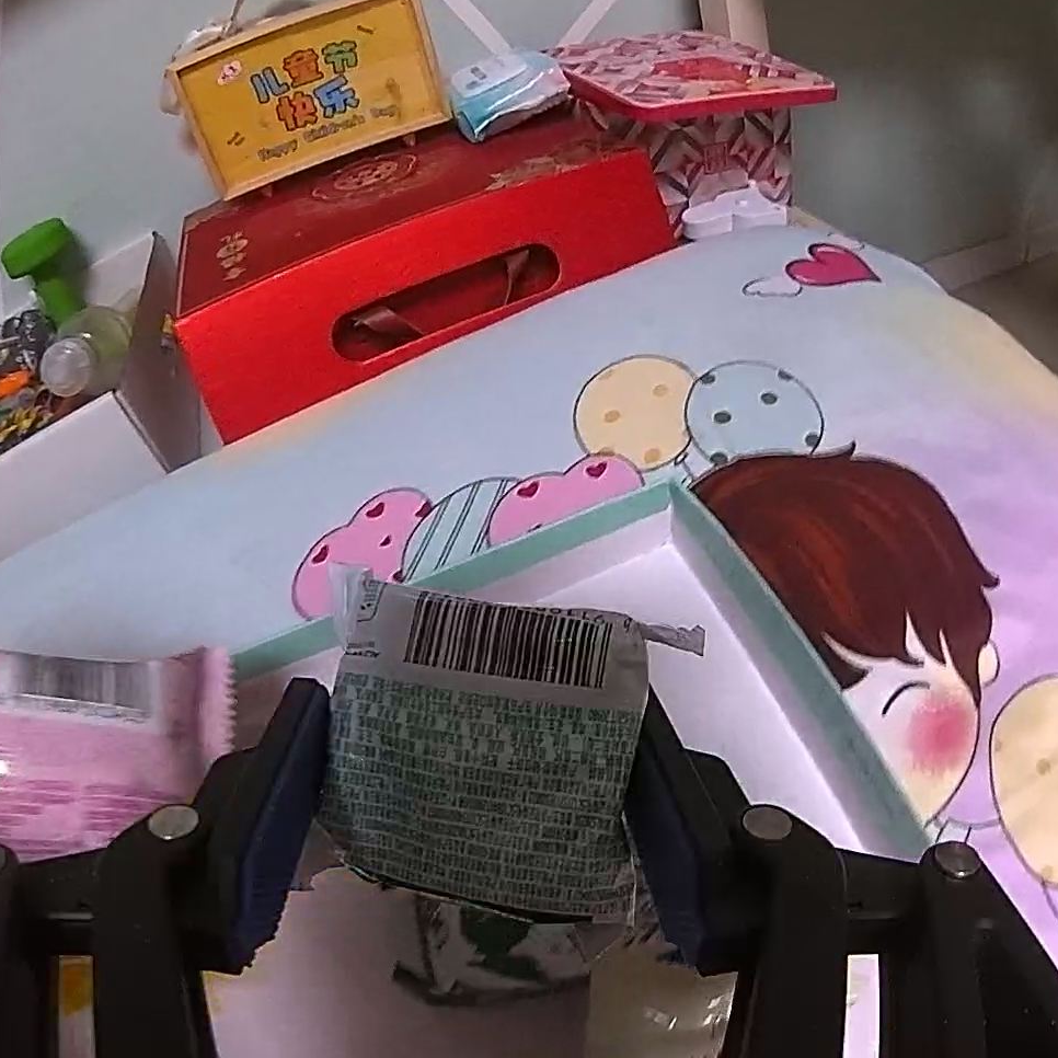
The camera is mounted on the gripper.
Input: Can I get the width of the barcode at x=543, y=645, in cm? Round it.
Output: Approx. 1 centimeter
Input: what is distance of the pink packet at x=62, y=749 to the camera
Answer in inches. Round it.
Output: Approx. 5 inches
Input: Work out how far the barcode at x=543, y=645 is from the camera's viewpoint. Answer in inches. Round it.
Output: Approx. 4 inches
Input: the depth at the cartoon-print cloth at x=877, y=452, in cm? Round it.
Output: Approx. 22 centimeters
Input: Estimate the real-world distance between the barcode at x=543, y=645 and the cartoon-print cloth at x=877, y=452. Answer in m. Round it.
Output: Approx. 0.19 meters
